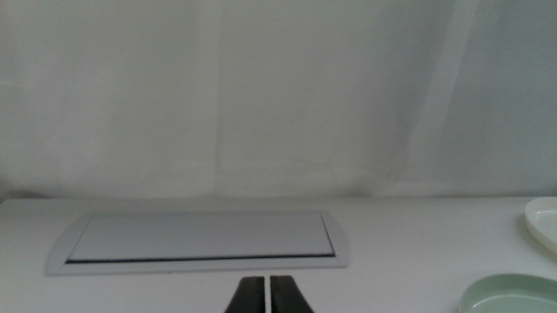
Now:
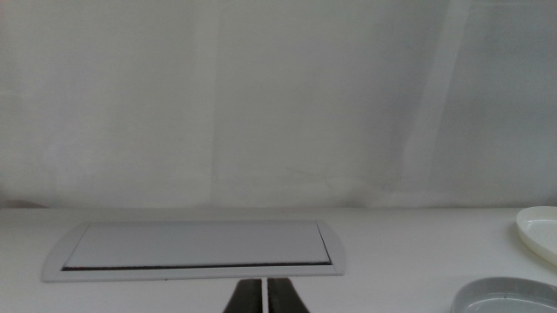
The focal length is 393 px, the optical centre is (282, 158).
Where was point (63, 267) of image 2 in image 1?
[67, 259]
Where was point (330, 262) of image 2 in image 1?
[333, 254]
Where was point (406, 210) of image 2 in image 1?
[412, 200]
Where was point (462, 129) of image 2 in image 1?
[471, 118]
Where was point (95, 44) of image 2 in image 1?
[93, 33]
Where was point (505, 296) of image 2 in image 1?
[510, 291]
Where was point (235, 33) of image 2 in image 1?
[237, 20]
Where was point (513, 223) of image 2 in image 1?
[522, 214]
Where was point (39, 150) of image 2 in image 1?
[41, 141]
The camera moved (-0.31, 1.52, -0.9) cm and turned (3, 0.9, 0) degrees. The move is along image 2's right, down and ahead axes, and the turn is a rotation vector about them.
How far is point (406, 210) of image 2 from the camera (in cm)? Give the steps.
Match in image 1: (412, 200)
Lens distortion: small
Corrected for the turn = (412, 200) rotated by (-3, -0.9, 0) degrees = (406, 221)
Disparity in y = 221 − 210 = 11 px
Pixels from centre = 221 − 158 = 63 px
Depth = (focal length × move down − pixels from centre × move ahead) / disparity = (393 × 1.52 − 63 × (-0.9)) / 11 = (597.36 − (-56.7)) / 11 = 654.06 / 11 = 59.5 cm
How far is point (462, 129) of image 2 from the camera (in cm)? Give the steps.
Match in image 1: (471, 118)
Lens distortion: small
Corrected for the turn = (471, 118) rotated by (-3, -0.9, 0) degrees = (463, 139)
Disparity in y = 139 − 129 = 10 px
Pixels from centre = 139 − 158 = -19 px
Depth = (focal length × move down − pixels from centre × move ahead) / disparity = (393 × 1.52 − (-19) × (-0.9)) / 10 = (597.36 − 17.1) / 10 = 580.26 / 10 = 58.0 cm
